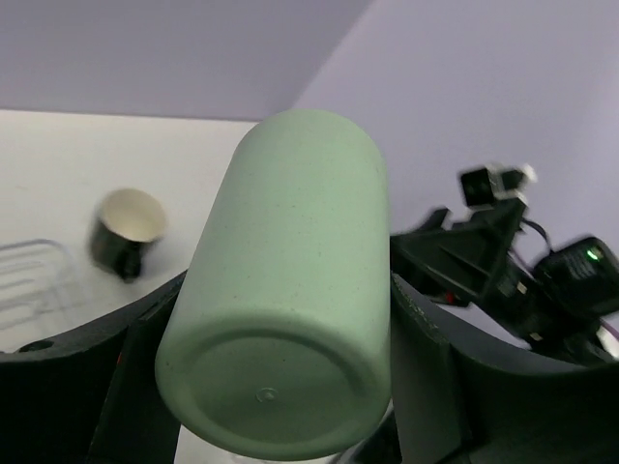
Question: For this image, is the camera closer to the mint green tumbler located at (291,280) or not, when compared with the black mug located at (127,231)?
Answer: Yes

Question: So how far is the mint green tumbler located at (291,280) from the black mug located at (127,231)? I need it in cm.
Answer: 42.6 centimeters

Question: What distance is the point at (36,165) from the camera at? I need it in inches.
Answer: 21.5 inches

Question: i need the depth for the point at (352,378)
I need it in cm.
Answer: 9.0 centimeters

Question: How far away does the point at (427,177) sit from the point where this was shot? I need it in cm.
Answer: 83.2 centimeters

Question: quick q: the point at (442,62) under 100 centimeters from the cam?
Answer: Yes

